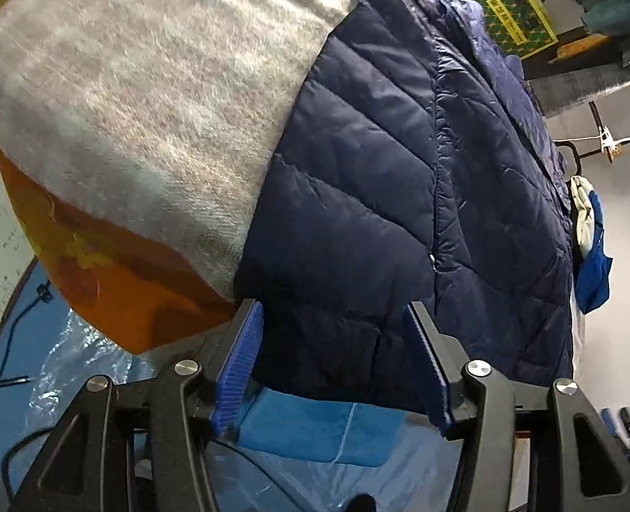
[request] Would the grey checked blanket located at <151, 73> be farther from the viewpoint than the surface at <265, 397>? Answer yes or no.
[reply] No.
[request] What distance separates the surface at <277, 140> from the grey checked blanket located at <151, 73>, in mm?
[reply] I get 77 millimeters.
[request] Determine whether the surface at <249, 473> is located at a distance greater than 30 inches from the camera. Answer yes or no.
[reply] No.
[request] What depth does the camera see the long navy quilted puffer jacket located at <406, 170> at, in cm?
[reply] Depth: 18.3 centimeters.
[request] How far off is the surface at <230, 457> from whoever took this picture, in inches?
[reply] Roughly 15.9 inches.
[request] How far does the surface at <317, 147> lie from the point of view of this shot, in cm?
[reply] The surface at <317, 147> sits about 15.1 centimeters away.
